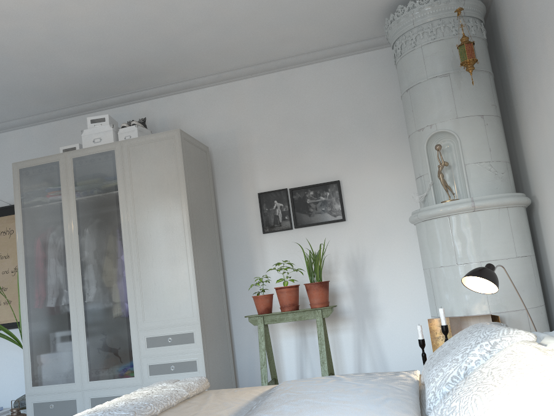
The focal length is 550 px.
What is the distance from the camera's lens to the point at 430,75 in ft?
12.0

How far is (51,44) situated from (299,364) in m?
3.01

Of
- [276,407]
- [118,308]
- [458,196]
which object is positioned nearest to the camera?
[276,407]

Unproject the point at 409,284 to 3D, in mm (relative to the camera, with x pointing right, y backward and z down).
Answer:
(1010, -4196, 581)

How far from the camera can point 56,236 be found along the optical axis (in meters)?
7.03

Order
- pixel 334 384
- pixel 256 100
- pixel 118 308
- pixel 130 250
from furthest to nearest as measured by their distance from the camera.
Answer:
pixel 118 308, pixel 256 100, pixel 130 250, pixel 334 384

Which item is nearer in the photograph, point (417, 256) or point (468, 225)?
point (468, 225)

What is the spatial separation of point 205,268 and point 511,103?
2.47 m

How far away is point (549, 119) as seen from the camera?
9.99ft

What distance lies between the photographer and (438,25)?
3.64m

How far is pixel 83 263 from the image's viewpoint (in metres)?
6.65

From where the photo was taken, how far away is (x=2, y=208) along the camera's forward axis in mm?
5052

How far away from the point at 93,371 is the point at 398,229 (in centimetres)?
414

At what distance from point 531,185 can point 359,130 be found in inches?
53.6

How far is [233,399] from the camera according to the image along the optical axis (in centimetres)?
207

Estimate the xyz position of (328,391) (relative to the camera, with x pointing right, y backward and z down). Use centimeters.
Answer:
(15, -164, 55)

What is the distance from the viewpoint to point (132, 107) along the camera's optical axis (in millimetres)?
4911

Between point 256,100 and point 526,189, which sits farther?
point 256,100

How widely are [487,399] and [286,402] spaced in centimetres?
61

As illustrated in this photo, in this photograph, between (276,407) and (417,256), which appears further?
(417,256)

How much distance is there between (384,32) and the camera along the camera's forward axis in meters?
4.32

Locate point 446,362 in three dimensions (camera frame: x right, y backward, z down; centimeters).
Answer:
(50, -163, 46)

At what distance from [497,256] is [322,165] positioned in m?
1.60
